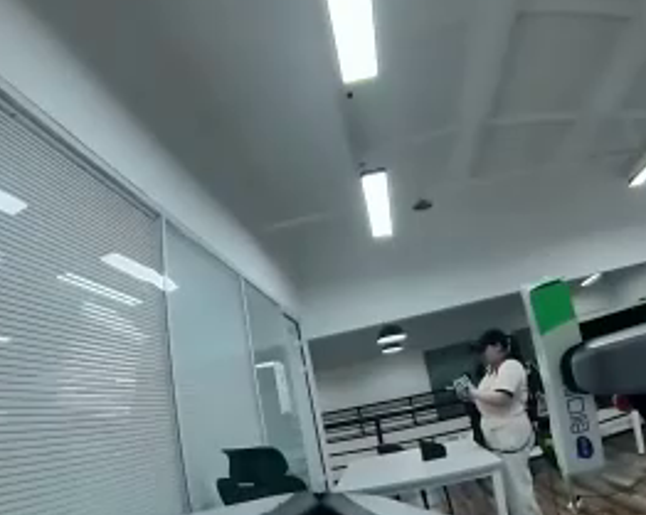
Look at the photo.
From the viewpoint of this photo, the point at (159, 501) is 121.5 cm away.
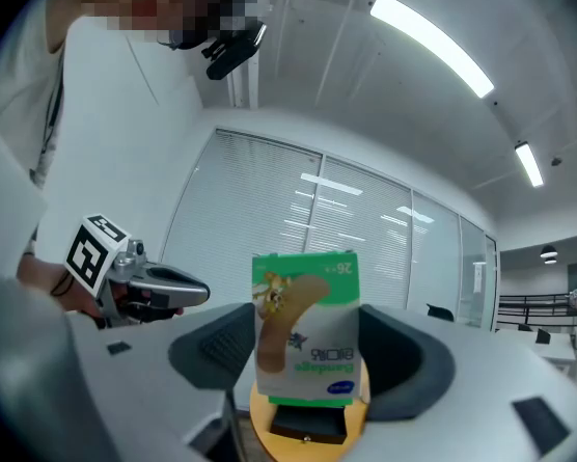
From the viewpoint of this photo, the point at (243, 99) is 139.4 cm away.
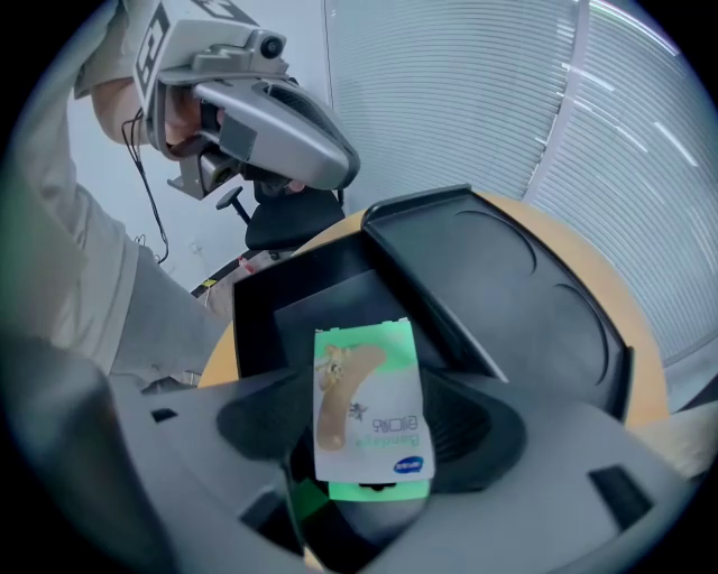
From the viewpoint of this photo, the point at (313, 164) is 7.5 cm away.
